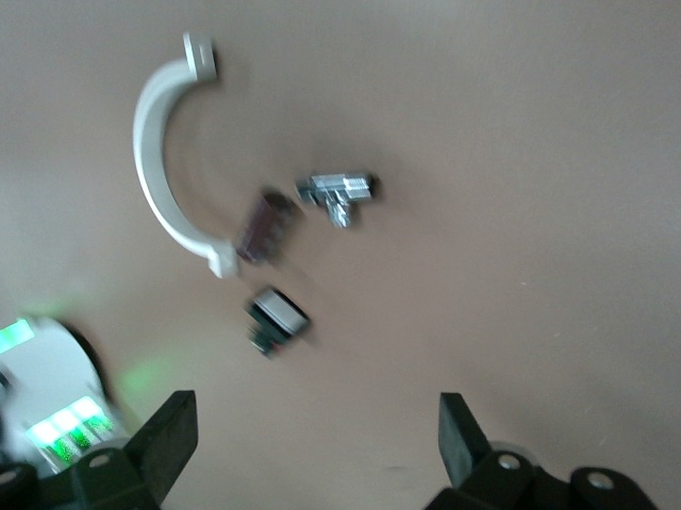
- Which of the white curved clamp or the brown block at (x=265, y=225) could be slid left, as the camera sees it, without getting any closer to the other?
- The white curved clamp
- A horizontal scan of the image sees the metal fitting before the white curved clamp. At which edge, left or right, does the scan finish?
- Left
